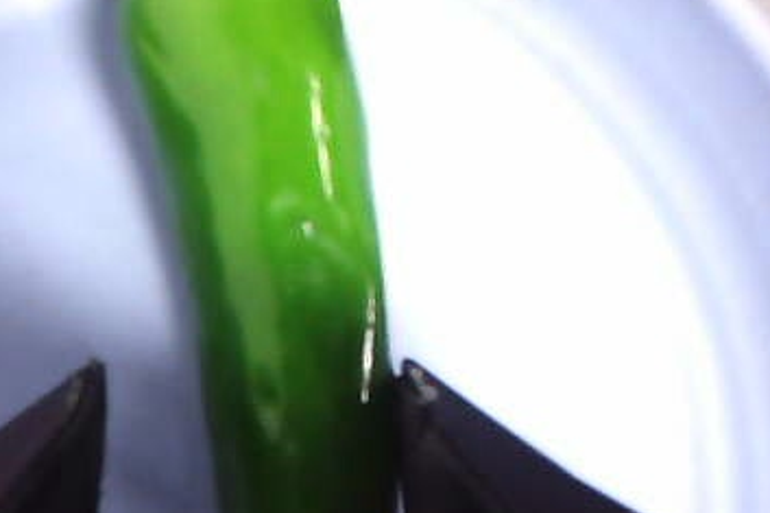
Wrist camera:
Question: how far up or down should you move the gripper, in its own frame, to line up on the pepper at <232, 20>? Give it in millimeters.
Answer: Go 45 millimeters up.

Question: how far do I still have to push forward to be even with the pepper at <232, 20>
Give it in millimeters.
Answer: I'd say 36 millimeters.

